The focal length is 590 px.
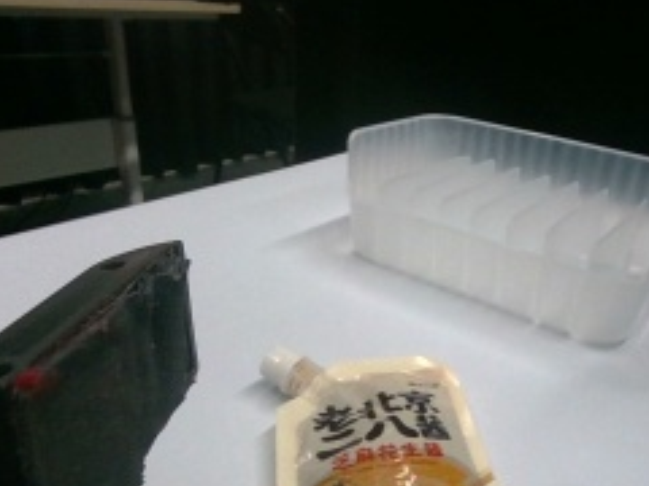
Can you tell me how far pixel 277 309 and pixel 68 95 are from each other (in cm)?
204.4

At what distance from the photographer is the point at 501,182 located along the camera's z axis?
1.565 ft

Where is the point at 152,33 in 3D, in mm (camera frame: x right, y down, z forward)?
(-636, -795, 2355)

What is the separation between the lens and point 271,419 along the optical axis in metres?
0.29

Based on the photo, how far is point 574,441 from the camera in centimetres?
26.8

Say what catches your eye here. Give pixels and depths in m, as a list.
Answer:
- pouch (390, 479): 0.227 m

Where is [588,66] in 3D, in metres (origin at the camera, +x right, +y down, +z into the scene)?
(0.453, -0.306, 0.955)

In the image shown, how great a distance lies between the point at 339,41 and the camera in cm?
156.6

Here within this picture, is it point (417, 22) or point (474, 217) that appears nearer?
point (474, 217)

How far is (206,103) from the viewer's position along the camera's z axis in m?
2.56

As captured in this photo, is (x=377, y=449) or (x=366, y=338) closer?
(x=377, y=449)

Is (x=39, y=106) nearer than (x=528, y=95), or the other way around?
(x=528, y=95)

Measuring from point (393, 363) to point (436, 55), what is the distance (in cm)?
111.8

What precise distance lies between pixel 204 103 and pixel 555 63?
1800 millimetres

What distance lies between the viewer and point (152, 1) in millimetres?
1299

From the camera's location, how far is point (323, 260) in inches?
17.66

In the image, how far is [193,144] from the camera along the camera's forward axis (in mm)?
2579

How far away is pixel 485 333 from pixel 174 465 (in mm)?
192
